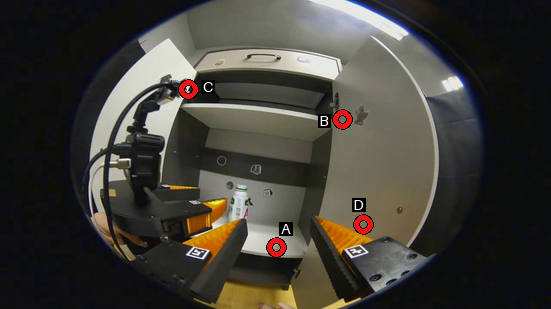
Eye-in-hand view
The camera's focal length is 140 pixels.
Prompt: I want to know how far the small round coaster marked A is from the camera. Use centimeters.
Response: 33.9 centimetres

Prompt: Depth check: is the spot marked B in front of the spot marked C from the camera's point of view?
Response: Yes

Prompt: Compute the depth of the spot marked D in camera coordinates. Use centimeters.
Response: 14.8 centimetres

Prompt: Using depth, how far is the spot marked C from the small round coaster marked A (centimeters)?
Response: 64.9 centimetres

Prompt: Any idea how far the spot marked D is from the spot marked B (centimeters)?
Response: 24.7 centimetres

